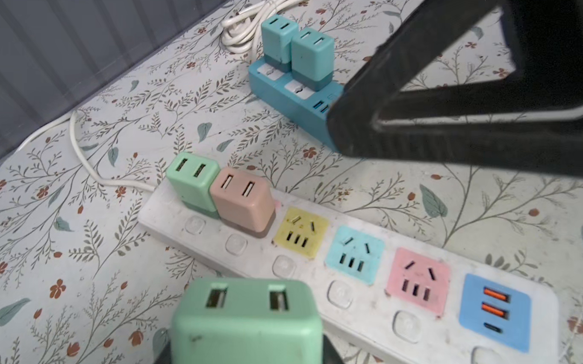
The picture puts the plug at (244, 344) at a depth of 70 millimetres.
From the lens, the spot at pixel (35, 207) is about 293 millimetres away.
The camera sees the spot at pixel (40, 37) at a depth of 356 millimetres.
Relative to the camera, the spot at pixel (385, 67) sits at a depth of 84 millimetres.
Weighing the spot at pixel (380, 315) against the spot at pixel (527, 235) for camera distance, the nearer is the spot at pixel (380, 315).
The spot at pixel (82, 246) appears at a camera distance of 263 millimetres.
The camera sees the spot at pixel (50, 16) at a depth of 355 millimetres.
